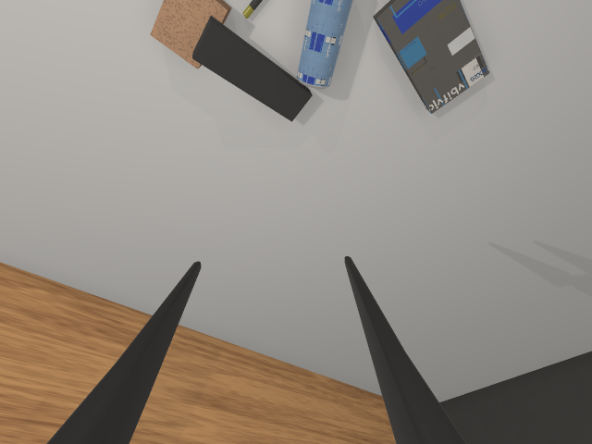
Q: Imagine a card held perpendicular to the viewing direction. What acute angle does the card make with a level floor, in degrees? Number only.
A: 40
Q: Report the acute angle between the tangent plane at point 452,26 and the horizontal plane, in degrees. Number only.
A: 0
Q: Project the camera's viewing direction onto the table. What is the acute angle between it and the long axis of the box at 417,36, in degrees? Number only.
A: 40
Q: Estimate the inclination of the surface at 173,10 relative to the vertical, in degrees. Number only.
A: 90
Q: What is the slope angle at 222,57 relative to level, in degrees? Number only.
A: 14
